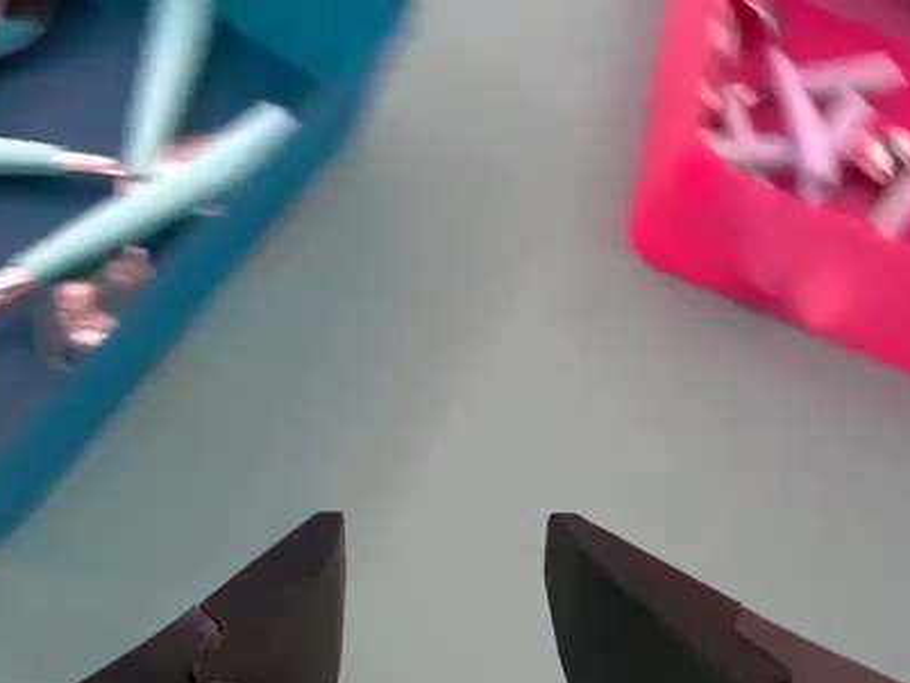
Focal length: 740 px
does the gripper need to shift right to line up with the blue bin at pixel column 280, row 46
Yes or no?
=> No.
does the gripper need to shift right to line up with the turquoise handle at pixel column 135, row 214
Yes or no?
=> No.
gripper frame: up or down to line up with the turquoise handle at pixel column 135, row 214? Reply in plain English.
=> To aim directly at the turquoise handle at pixel column 135, row 214, the end effector must shift, in its own frame, up.
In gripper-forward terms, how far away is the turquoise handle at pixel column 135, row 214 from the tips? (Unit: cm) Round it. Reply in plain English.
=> Along the tool axis, the turquoise handle at pixel column 135, row 214 sits beyond the tool tip by 16 centimeters.
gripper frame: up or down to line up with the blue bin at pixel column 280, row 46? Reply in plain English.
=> In the gripper frame, the vertical direction toward the blue bin at pixel column 280, row 46 is up.
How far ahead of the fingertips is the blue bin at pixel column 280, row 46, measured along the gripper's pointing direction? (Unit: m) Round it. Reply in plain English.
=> For the fingertips to be even with the blue bin at pixel column 280, row 46, the arm must advance 0.25 meters.
